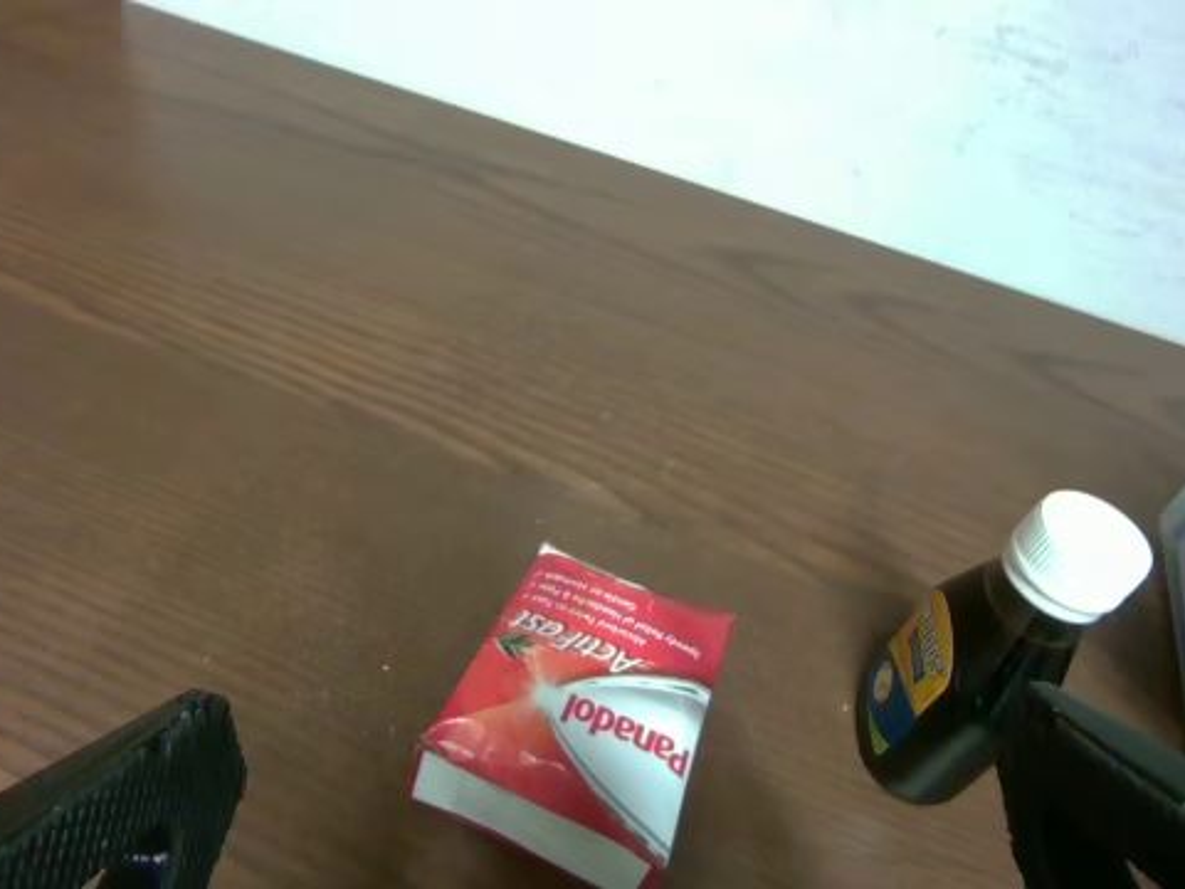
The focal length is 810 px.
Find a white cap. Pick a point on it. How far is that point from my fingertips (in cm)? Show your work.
Where the fingertips would meet: pixel (594, 729), depth ≈ 9.5 cm
White cap: pixel (1075, 559), depth ≈ 20.3 cm
Ahead = object depth − fingertip depth = 20.3 − 9.5 = 10.8 cm
Right of the fingertips ≈ 12.1 cm
Down from the fingertips ≈ -0.5 cm
Straight-line distance = √(ahead² + right² + down²) = √(10.8² + 12.1² + (-0.5)²) = 16.2 cm
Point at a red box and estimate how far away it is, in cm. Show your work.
Location: (559, 742)
Edges: (465, 676), (692, 761)
Apparent size = √((692 − 465)² + (761 − 676)²) = 242 px
Actual size ≈ 6.7 cm
Depth = focal length × actual size / apparent size = 810 × 6.7 / 242 = 22.4 cm
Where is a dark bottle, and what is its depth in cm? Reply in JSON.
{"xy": [986, 640], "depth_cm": 22.3}
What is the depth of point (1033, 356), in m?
0.513
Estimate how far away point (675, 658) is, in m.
0.243
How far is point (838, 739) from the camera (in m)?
0.275
